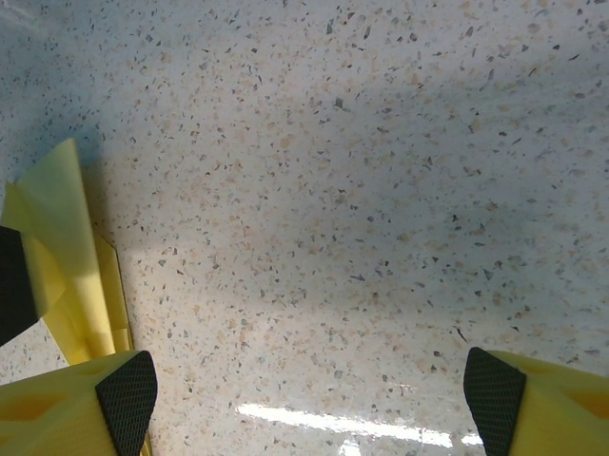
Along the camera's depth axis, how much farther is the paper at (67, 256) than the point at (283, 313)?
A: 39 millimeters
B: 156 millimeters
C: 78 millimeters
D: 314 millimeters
A
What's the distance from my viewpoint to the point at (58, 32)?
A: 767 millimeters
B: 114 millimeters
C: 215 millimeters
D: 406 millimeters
C
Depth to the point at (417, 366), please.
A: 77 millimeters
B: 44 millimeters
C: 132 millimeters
C
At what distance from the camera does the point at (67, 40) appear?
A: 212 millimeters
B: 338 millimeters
A
